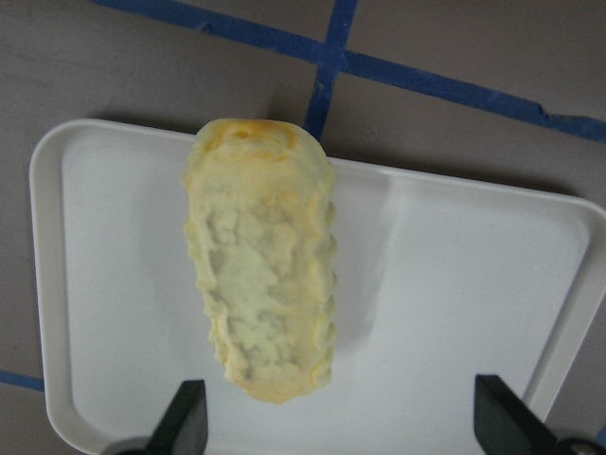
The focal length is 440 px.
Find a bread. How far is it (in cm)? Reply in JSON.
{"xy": [259, 177], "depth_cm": 17.4}
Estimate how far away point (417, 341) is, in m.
0.258
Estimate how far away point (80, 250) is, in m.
0.244
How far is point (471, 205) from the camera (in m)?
0.226
